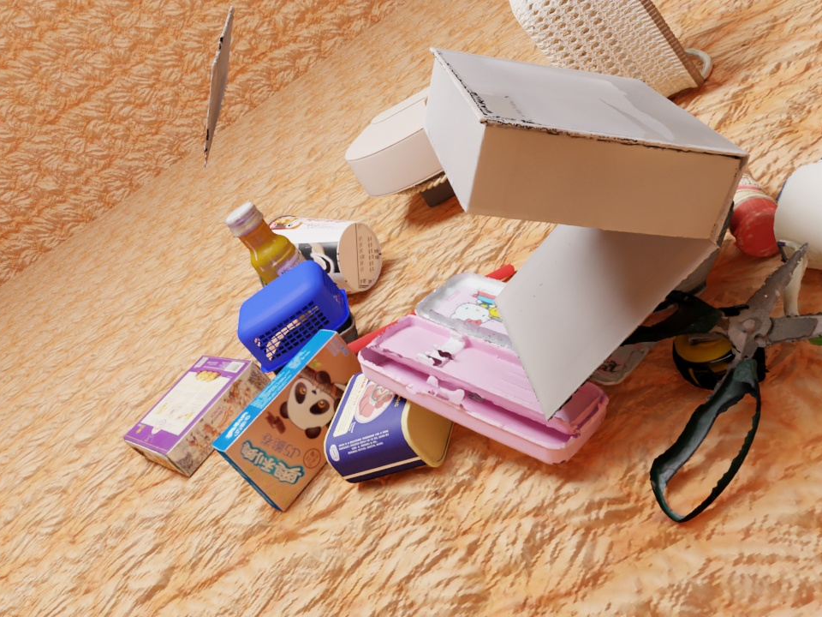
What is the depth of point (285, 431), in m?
0.72
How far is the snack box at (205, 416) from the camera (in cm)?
94.8
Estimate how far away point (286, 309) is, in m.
0.81
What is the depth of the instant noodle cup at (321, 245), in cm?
100.5
